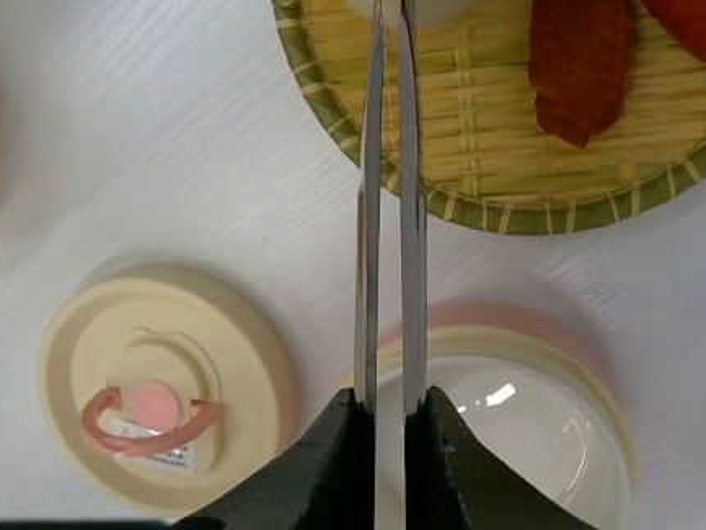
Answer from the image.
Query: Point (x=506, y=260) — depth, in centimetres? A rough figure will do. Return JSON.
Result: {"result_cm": 25}
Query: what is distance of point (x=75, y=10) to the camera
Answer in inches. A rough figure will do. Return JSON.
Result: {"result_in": 11}
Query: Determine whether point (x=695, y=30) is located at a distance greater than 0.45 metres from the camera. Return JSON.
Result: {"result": false}
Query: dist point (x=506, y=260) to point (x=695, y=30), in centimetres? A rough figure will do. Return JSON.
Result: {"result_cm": 10}
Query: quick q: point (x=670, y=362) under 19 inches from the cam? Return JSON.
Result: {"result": true}
